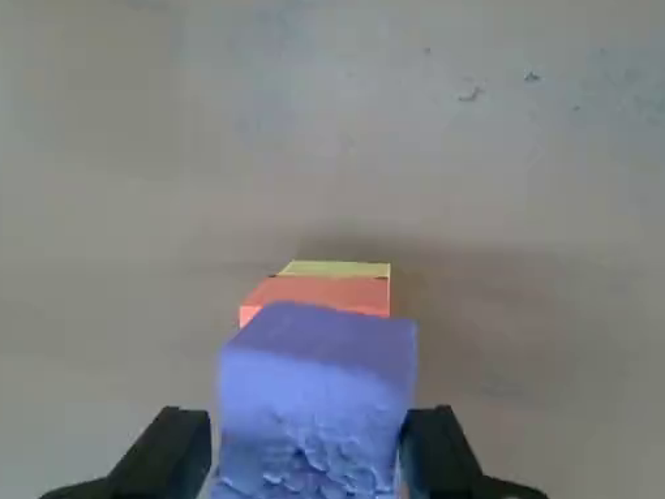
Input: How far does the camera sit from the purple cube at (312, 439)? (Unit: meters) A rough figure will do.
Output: approximately 0.13 m
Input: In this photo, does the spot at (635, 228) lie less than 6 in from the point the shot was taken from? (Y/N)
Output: N
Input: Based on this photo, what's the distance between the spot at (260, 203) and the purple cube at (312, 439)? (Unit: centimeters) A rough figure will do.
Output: approximately 21 cm
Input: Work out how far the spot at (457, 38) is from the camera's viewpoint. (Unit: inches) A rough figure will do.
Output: approximately 11 in
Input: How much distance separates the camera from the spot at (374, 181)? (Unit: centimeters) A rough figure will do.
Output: approximately 31 cm
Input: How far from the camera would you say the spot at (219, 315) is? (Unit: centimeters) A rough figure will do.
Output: approximately 33 cm
